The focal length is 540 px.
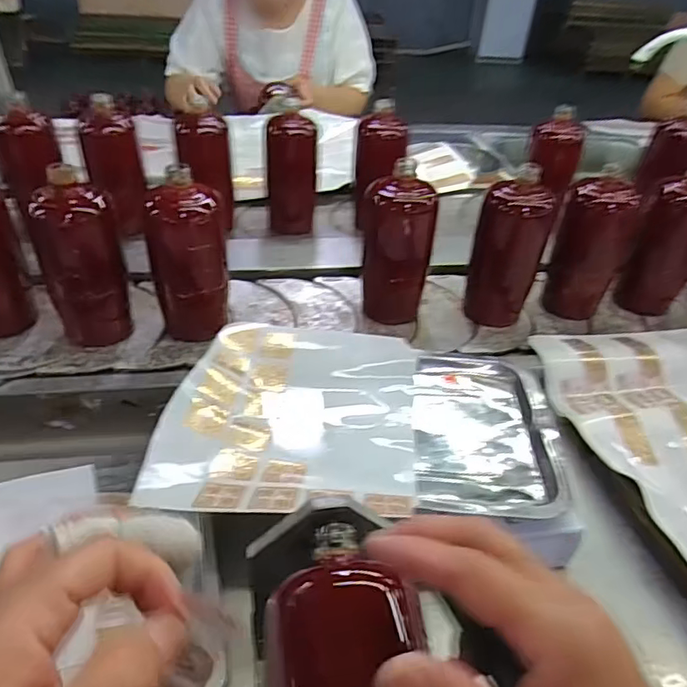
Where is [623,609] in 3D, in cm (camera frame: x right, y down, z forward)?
(22.5, 21.4, 43.2)

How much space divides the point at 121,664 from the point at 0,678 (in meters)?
0.033

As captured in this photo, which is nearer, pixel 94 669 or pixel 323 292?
pixel 94 669

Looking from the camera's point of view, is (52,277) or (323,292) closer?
(52,277)

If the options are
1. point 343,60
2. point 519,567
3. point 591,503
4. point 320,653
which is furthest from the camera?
point 343,60

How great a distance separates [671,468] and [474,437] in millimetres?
209

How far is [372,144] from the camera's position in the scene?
31.65 inches

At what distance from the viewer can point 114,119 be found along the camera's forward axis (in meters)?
0.731

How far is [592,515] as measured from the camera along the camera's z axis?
49.2 centimetres

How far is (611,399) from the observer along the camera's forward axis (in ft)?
1.943

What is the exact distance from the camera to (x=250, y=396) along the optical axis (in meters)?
0.503

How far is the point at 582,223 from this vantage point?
2.113 ft

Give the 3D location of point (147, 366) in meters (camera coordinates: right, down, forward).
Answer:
(-0.206, 0.024, 0.566)

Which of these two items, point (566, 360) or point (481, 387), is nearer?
point (481, 387)

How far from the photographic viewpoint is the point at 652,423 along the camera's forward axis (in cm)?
56.4

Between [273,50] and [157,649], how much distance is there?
4.480 feet

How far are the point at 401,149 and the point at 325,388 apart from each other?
17.38 inches

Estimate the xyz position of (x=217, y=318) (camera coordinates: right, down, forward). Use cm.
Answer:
(-14.5, -2.8, 61.7)

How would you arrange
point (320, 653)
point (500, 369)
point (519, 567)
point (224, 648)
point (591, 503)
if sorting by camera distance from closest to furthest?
point (519, 567) < point (320, 653) < point (224, 648) < point (591, 503) < point (500, 369)

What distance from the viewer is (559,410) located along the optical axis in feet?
1.878

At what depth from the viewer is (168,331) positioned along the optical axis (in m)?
0.620

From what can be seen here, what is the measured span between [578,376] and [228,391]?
1.263 feet

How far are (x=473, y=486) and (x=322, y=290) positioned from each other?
362mm
